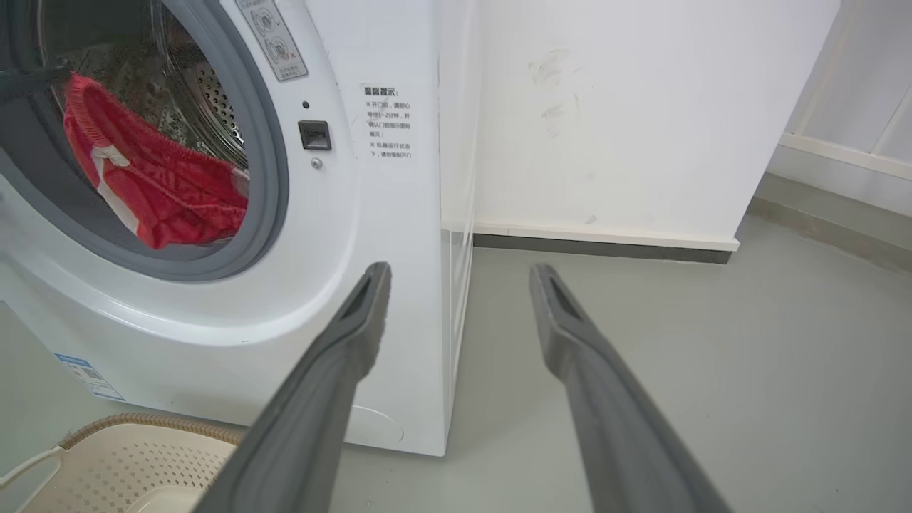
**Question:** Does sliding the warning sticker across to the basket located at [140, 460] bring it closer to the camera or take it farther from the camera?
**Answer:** farther

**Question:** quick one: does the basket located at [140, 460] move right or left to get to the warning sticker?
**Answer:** right

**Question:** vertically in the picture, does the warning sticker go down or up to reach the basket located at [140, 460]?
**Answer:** down

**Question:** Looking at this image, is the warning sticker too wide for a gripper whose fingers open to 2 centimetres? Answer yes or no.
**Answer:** yes

